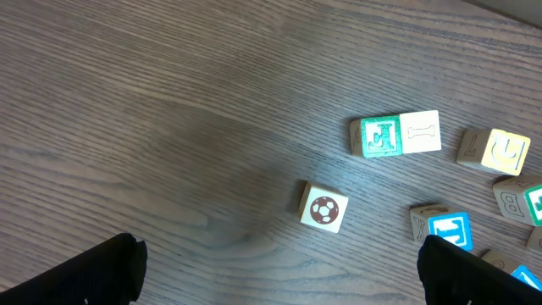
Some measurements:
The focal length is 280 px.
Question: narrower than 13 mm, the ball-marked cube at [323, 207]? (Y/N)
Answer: N

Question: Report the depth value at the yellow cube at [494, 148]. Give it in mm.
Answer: 208 mm

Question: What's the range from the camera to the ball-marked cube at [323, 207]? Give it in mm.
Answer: 211 mm

